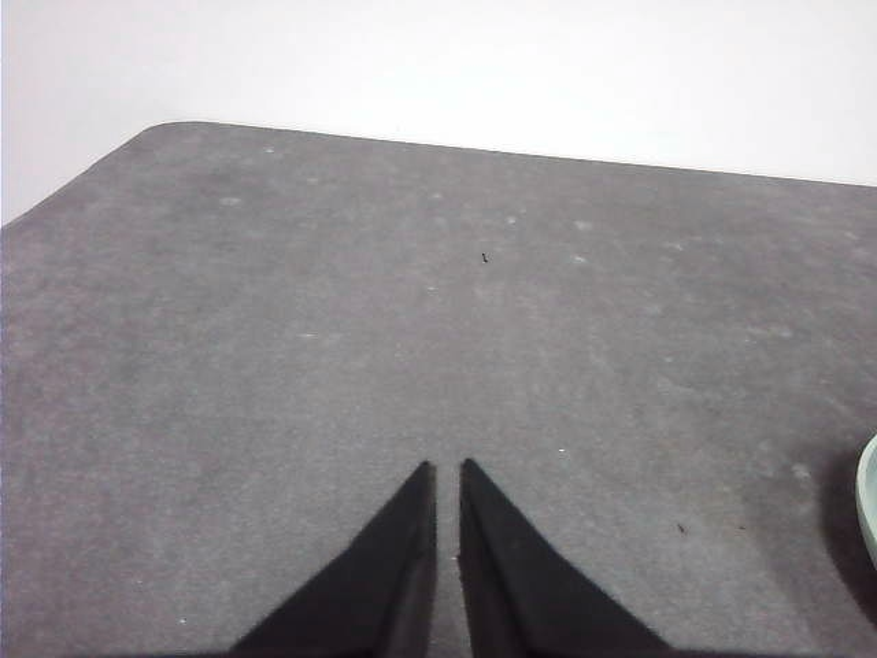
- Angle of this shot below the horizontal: 33°
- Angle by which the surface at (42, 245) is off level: 0°
